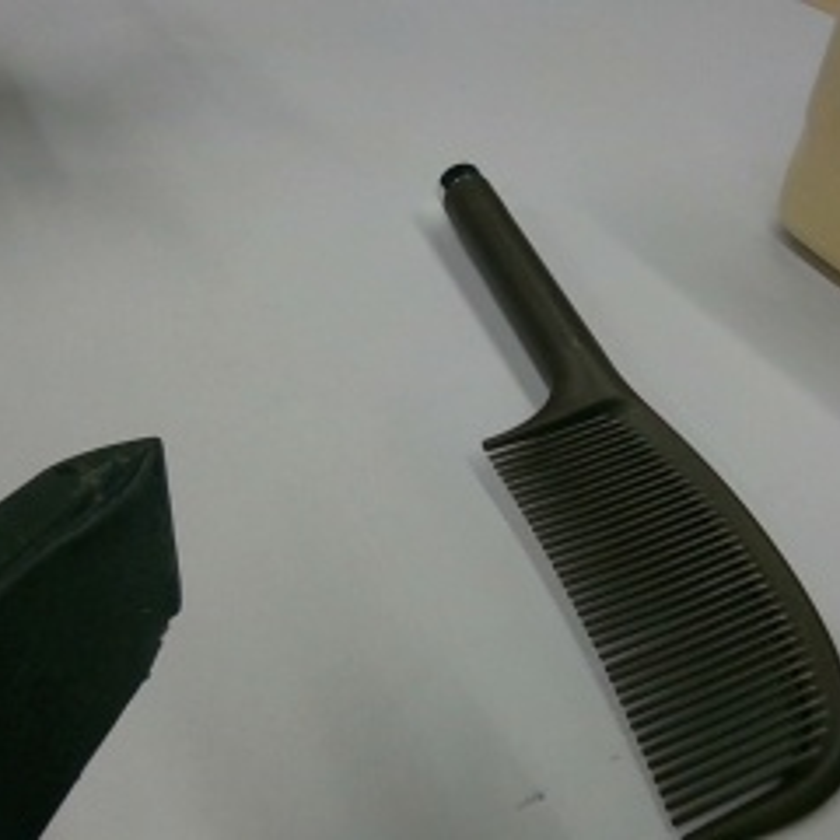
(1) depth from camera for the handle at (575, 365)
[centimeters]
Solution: 21.3cm
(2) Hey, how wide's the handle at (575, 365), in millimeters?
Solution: 17mm
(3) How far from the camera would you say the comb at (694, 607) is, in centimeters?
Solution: 16.9cm
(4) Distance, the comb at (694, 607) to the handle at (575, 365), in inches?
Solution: 2.9in
